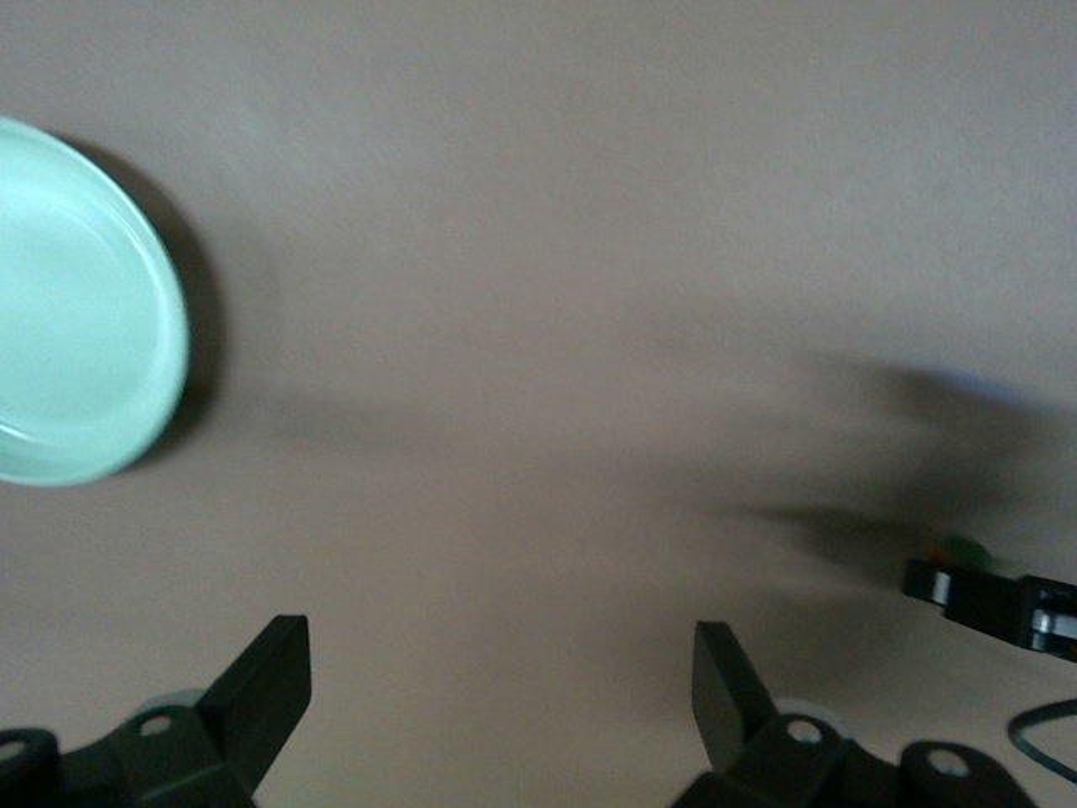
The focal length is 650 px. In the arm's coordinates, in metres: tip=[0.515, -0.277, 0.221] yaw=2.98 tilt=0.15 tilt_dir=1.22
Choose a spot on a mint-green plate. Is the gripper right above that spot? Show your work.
Mint-green plate: pixel (91, 302)
Spot straight below the gripper: (537, 424)
Offset right in the image ≈ -0.255 m
Offset up in the image ≈ 0.076 m
Image right, in the arm's axes = (cos(yaw), sin(yaw)) = (cos(2.98), sin(2.98)) = (-0.987, 0.161)
Image up, in the arm's axes = (-sin(yaw), cos(yaw)) = (-0.161, -0.987)
Move = offset right × image right + offset up × image up = -0.255 × (-0.987, 0.161) + 0.076 × (-0.161, -0.987) = (0.239, -0.116) m
New position = tip + move = (0.515, -0.277) + (0.239, -0.116) = (0.754, -0.393) m
Length of the move = √(0.239² + (-0.116)²) = 0.266 m
Lined up (within 0.02 m)? 0.266 ≥ 0.02, so no
